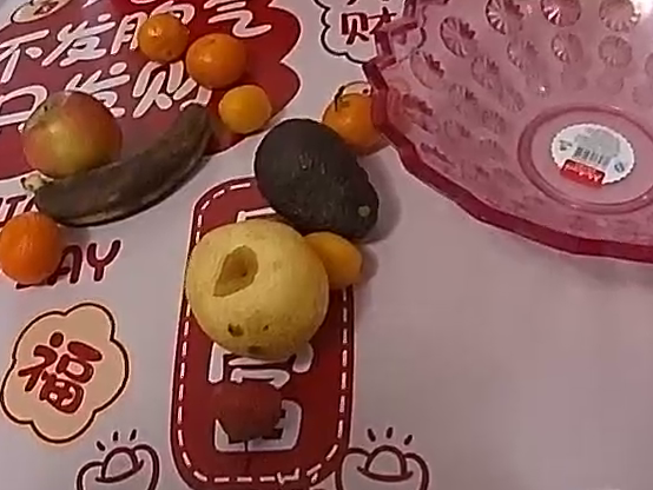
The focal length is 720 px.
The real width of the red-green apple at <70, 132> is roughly 0.066 metres.
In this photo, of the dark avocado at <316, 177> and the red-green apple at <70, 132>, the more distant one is the red-green apple.
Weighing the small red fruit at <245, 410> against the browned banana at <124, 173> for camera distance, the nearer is the small red fruit.
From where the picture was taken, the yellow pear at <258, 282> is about 0.339 metres away.
